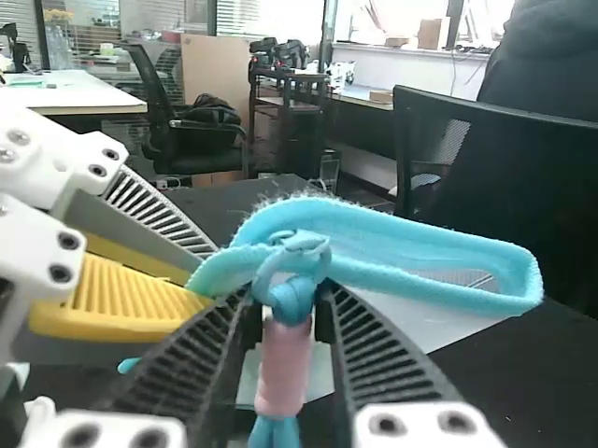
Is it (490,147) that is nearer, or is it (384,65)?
(490,147)

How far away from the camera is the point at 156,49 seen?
3.025 metres

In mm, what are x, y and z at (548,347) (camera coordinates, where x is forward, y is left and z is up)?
(384, -230, -116)

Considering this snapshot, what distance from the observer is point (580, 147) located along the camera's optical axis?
1.923 ft

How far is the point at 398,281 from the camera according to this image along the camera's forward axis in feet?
0.456

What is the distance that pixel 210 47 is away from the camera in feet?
7.508

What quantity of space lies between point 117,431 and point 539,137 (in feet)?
2.277

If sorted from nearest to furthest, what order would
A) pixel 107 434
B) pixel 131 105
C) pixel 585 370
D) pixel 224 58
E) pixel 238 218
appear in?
pixel 107 434 < pixel 585 370 < pixel 238 218 < pixel 131 105 < pixel 224 58

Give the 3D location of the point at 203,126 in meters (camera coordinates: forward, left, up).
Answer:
(1.874, 0.399, 0.412)

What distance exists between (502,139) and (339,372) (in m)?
0.676

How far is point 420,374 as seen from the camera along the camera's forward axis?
3.56 inches

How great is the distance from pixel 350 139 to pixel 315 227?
2573 mm

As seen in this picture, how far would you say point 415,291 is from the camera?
14.1 centimetres

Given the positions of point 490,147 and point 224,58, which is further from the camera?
point 224,58

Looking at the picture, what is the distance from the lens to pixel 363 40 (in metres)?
3.003

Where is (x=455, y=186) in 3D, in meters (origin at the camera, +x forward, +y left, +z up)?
(0.760, -0.289, 0.060)

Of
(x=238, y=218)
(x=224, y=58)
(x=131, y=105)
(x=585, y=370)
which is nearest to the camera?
(x=585, y=370)

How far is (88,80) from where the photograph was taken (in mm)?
1939

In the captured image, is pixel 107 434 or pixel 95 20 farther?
pixel 95 20

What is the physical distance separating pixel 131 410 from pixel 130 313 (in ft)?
0.154

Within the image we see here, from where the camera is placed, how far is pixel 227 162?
79.62 inches

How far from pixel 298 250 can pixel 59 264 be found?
65 mm
